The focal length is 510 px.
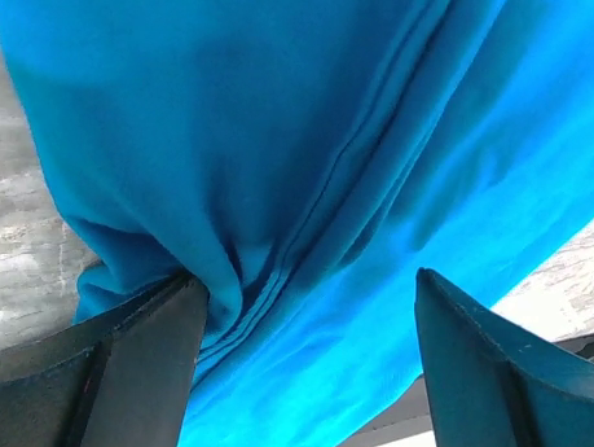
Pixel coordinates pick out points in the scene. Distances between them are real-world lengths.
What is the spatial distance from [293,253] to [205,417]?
3.73 inches

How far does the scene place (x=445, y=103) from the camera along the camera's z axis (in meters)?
0.115

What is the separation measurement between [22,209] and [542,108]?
132 millimetres

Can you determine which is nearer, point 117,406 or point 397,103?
point 117,406

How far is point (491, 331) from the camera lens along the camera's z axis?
0.093 meters

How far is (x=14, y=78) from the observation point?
3.54 inches

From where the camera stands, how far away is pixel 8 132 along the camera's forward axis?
3.98 inches

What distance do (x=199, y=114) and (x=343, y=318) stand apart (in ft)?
0.331

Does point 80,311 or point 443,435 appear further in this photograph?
point 80,311

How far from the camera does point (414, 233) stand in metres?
0.157

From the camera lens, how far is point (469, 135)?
0.430ft

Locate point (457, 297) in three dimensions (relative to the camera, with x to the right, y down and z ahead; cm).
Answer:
(3.6, 1.7, 11.3)

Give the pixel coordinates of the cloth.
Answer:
(306, 70)

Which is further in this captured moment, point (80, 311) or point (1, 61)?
point (80, 311)

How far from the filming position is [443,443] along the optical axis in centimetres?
10.9

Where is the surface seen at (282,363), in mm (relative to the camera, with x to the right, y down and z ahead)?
(-5, 52, 191)

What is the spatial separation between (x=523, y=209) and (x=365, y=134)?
7.7cm

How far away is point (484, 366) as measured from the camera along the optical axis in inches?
3.17
